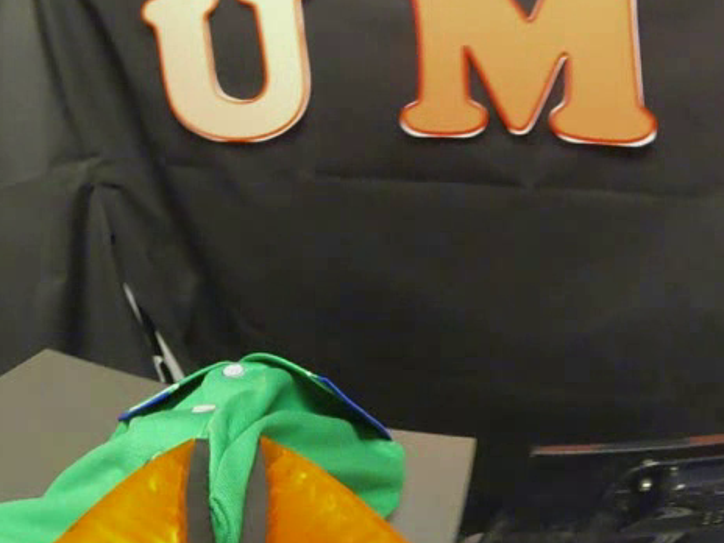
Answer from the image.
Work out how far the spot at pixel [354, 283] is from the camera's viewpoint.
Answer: Estimated at 35.1 inches.
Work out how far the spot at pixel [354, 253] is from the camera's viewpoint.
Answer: Estimated at 34.0 inches.
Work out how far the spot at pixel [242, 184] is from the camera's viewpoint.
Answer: Estimated at 34.9 inches.
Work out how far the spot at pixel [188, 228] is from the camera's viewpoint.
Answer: Estimated at 39.2 inches.
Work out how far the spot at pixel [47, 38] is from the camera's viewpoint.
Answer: Estimated at 30.8 inches.
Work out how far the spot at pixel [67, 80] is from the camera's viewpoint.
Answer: Estimated at 33.0 inches.
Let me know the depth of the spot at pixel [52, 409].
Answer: It's about 12.5 inches away.
